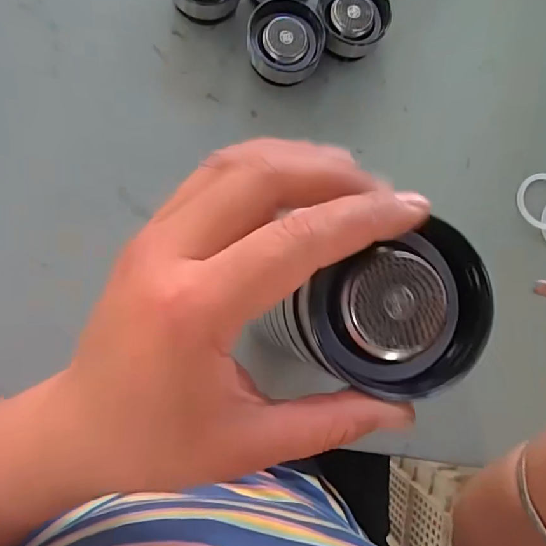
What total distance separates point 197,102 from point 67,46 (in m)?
0.124

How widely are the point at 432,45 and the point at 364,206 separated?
1.240 ft

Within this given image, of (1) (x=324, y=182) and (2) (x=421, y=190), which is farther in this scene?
(2) (x=421, y=190)

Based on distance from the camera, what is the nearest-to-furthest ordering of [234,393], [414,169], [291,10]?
[234,393] < [291,10] < [414,169]

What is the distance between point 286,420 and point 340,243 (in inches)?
2.47

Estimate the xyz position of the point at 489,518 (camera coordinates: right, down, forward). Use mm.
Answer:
(144, 164, 274)

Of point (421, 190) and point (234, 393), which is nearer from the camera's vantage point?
point (234, 393)

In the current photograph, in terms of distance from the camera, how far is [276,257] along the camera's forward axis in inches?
4.76

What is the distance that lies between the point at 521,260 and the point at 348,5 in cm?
29.3

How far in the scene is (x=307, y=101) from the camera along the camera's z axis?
396 millimetres

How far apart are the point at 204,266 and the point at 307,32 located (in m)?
0.333

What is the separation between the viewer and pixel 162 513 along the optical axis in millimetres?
236

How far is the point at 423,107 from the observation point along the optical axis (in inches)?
16.23

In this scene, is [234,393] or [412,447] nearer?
[234,393]

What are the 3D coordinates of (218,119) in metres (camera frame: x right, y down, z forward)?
(-0.050, -0.141, 0.379)

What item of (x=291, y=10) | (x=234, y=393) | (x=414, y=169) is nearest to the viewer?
(x=234, y=393)

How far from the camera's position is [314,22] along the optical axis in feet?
1.220

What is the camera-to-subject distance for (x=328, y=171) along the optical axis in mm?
142

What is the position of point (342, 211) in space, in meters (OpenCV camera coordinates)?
(0.022, -0.019, 0.127)

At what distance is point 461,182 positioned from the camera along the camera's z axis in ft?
1.377

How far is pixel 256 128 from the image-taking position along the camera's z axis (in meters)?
0.383

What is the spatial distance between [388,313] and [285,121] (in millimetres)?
286

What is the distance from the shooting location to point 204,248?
129 mm
